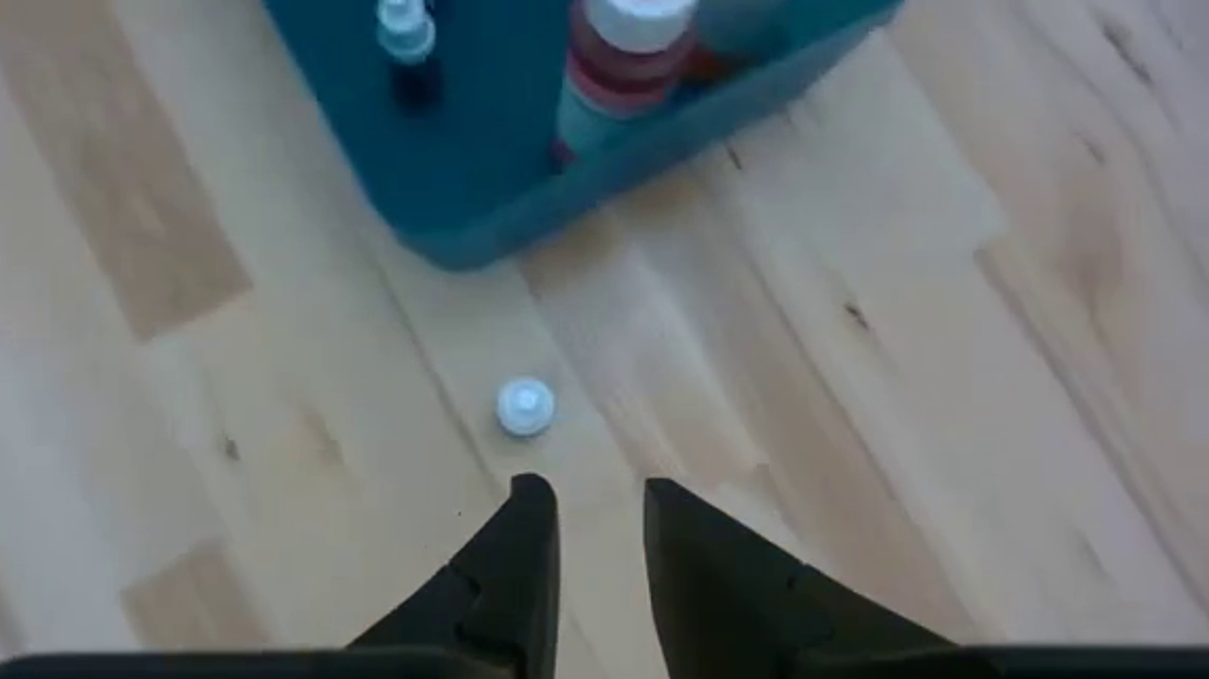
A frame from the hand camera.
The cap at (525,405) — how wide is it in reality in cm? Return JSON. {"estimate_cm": 1.7}
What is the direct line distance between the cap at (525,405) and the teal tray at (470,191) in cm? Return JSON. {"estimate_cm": 9.7}
